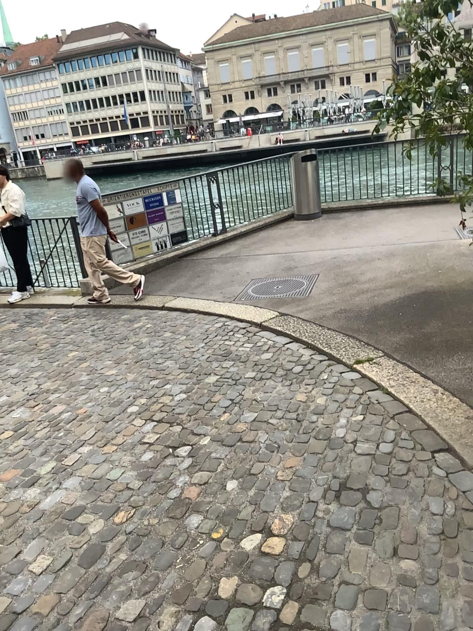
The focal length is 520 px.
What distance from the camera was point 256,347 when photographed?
450 centimetres

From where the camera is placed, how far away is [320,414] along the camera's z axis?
3.19 m

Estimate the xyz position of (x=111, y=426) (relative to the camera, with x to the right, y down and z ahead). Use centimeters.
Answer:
(-80, 75, 336)

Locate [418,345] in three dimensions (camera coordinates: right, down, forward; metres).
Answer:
(1.37, 0.27, 3.93)

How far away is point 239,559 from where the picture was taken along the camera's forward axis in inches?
82.9

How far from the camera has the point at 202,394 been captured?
12.1 ft

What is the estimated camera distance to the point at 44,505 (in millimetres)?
2617

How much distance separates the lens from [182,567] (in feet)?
6.92

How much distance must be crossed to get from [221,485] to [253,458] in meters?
0.28

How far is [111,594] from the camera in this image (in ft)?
6.62

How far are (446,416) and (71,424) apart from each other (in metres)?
2.33

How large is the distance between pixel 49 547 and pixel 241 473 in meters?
0.95

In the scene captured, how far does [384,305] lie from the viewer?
477 cm

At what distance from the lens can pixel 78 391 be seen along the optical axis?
3.96m

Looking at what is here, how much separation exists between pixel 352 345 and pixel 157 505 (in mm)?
2210

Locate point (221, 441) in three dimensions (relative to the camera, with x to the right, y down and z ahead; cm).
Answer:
(-8, 77, 303)
